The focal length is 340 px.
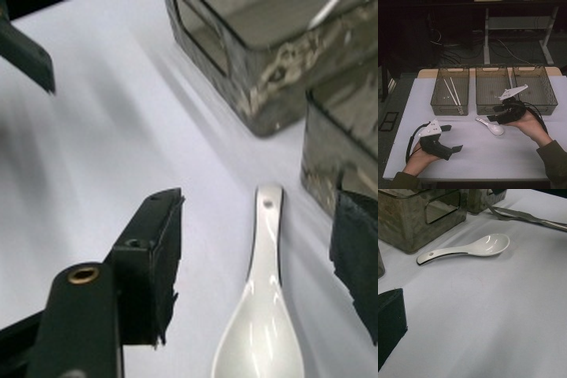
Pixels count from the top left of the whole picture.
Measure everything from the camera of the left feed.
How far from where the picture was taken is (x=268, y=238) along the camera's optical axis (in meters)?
0.20

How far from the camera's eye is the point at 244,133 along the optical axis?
251 millimetres

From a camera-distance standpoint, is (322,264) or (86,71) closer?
(322,264)

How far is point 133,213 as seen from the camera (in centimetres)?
23.6

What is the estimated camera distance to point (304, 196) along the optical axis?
214 mm

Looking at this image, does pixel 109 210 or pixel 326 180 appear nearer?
pixel 326 180

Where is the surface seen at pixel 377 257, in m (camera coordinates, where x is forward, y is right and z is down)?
(0.073, 0.042, 0.015)

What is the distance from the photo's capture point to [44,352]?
5.2cm

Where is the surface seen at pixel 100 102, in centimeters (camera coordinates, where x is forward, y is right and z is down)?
(30.1, -7.5, -7.3)

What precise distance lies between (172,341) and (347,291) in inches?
3.88

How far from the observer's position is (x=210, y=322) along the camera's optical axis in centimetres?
18.7

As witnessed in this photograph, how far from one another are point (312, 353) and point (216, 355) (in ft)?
0.16

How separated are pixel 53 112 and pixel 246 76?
0.599 ft

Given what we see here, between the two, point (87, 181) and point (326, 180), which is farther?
point (87, 181)

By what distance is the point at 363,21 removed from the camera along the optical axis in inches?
7.58

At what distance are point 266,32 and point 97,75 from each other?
0.16 m

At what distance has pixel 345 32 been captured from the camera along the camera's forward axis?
0.631 ft
